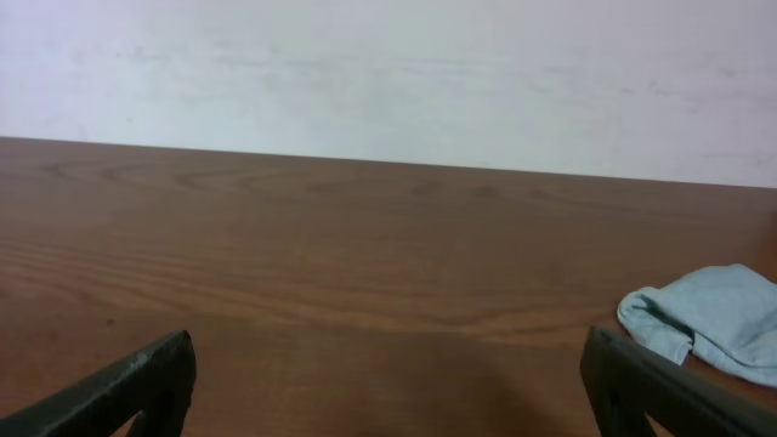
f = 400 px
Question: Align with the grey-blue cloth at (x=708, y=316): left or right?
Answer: right

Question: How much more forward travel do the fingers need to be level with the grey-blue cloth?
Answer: 19.0 cm

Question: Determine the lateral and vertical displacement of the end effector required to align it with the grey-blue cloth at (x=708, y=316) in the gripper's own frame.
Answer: 26.7 cm right and 13.8 cm down

